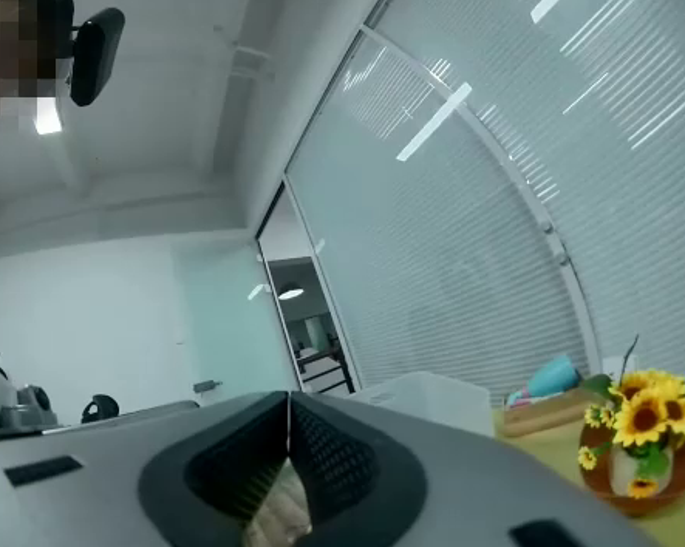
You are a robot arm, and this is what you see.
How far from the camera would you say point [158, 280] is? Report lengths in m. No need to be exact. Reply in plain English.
The z-distance from the camera to point [158, 280] is 1.5 meters.
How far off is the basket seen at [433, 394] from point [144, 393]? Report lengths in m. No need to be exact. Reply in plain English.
The estimated distance from the basket seen at [433, 394] to point [144, 393] is 1.8 meters.
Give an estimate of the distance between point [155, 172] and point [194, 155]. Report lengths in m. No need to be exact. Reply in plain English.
A string stretched from point [155, 172] to point [194, 155] would measure 0.5 meters.
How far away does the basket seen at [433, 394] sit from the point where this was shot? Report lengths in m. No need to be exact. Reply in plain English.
In this image, the depth of the basket seen at [433, 394] is roughly 0.5 meters.
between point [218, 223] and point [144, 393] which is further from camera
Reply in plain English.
Between point [218, 223] and point [144, 393], the more distant from the lens is point [218, 223].
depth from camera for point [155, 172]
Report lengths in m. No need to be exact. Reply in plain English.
The distance from the camera to point [155, 172] is 1.8 meters.
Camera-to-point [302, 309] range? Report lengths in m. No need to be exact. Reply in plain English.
The estimated depth of point [302, 309] from the camera is 4.5 meters.
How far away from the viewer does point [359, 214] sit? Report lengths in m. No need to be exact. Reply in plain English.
In camera coordinates, point [359, 214] has a depth of 1.1 meters.
